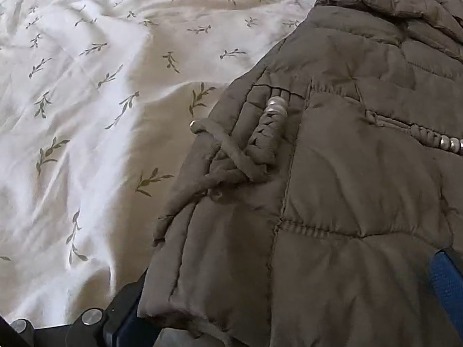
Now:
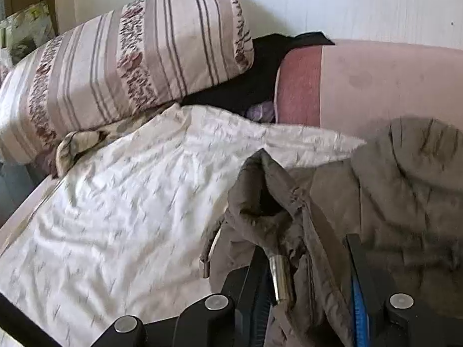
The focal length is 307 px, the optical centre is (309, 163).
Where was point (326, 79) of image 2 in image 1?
out of view
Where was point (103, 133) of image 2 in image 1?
out of view
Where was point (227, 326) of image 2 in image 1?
on the gripper
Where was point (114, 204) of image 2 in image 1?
out of view
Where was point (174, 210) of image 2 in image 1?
out of view
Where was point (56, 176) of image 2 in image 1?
out of view
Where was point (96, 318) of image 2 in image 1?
[86, 21]
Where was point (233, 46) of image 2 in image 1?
out of view
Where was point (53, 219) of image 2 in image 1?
out of view
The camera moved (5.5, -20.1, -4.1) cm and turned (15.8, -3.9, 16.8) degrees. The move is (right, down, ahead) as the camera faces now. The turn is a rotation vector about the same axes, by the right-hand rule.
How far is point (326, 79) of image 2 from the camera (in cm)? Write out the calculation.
Match in image 1: out of view, so can't triangulate
Estimated depth ~ 67.0 cm
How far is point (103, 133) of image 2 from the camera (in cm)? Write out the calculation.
Match in image 1: out of view, so can't triangulate
Estimated depth ~ 60.6 cm
